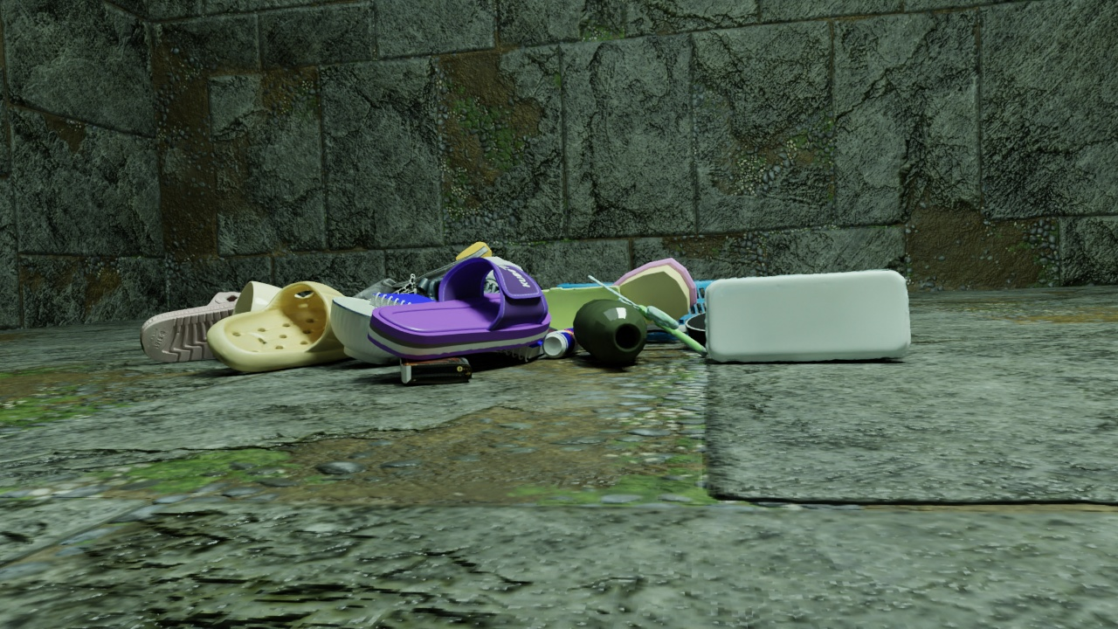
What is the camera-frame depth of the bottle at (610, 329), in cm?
92.1
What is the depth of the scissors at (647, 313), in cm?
94.6
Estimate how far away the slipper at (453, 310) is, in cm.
90.4
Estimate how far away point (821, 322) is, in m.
0.806
